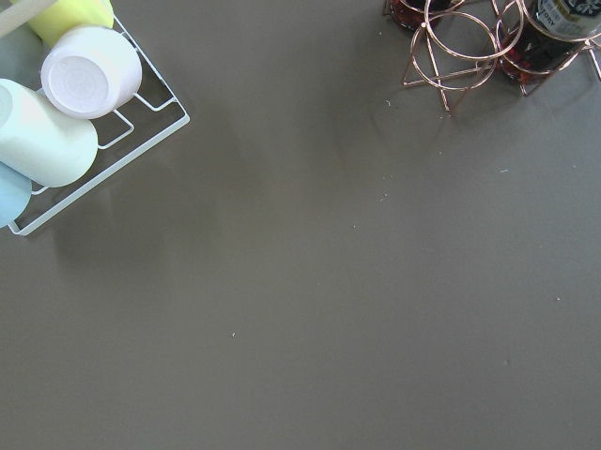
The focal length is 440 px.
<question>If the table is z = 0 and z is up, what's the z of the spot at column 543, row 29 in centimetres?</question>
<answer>Its height is 10.4 cm.</answer>
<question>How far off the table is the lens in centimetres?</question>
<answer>It's 46.2 cm up.</answer>
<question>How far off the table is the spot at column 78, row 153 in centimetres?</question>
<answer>It's 9.1 cm up.</answer>
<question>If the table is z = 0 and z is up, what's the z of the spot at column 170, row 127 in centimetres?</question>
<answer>It's 0.0 cm up.</answer>
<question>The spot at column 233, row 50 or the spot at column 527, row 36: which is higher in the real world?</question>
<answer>The spot at column 527, row 36 is higher.</answer>
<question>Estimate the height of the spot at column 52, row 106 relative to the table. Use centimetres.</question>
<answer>It's 12.3 cm up.</answer>
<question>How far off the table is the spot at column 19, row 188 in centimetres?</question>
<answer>It's 8.4 cm up.</answer>
